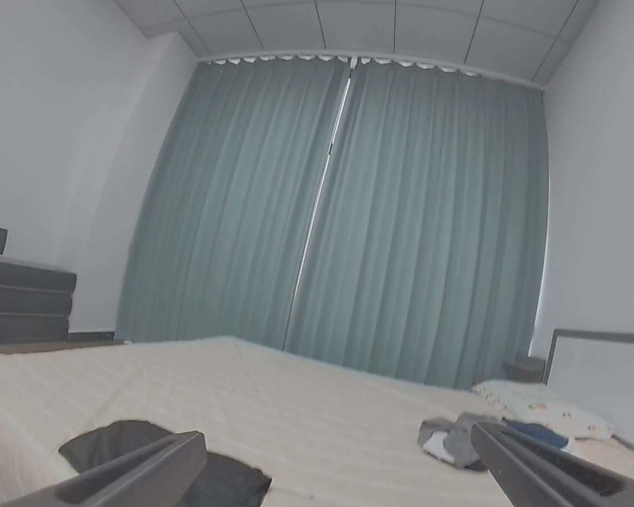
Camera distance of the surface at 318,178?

86.7 inches, roughly.

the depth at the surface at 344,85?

That's 92.1 inches.

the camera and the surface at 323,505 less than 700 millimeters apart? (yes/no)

yes

